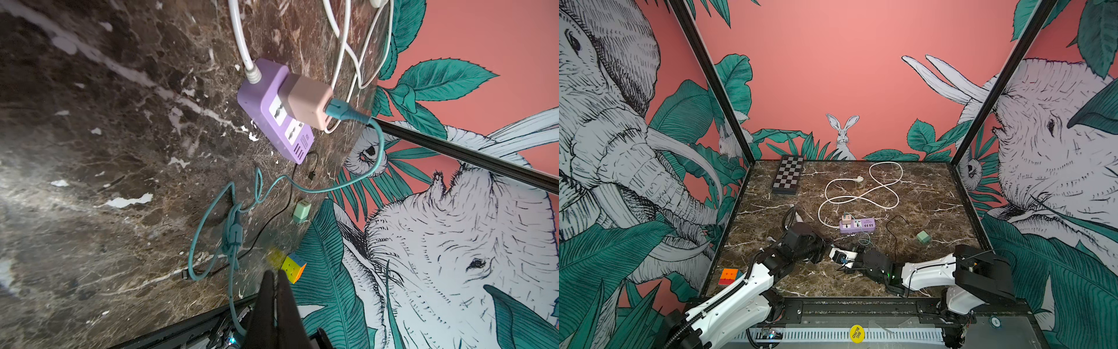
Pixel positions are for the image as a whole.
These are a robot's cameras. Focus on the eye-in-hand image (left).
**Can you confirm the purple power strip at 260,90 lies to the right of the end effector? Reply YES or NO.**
NO.

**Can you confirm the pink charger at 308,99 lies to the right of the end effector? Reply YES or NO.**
YES.

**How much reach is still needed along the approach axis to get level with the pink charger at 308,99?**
12 cm.

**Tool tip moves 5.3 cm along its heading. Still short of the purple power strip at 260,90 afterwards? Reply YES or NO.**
YES.

